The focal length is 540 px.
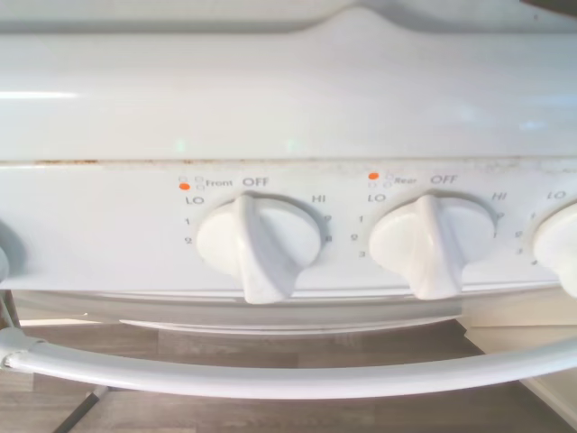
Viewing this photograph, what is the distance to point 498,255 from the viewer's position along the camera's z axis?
0.801 ft

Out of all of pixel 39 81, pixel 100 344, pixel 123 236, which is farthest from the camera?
pixel 100 344

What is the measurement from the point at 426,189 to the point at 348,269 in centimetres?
6.0

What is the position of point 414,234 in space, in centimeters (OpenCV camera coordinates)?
(4.5, 0.6, 20.7)

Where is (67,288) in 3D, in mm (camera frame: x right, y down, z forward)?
(-107, 32, 254)

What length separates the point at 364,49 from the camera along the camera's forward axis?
17.3cm

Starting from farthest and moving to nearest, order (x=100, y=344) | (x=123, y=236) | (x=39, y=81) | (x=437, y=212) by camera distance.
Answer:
(x=100, y=344)
(x=123, y=236)
(x=437, y=212)
(x=39, y=81)

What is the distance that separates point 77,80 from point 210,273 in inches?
4.17

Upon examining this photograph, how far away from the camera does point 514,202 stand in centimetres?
21.5

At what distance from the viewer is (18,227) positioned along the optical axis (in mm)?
217

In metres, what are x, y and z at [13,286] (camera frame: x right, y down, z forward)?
(-0.130, 0.031, 0.249)

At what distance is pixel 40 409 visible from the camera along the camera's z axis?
3.497 feet

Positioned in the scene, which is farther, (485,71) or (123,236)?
(123,236)

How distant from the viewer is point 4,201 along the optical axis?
204 millimetres

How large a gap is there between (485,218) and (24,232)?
182 millimetres

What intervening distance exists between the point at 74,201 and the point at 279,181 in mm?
78

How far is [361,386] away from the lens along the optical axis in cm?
29.5

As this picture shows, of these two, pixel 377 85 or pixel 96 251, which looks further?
pixel 96 251

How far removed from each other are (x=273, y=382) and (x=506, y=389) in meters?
0.928

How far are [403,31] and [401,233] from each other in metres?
0.075

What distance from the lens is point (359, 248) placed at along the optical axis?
23.5 cm

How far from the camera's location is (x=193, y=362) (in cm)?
107.8
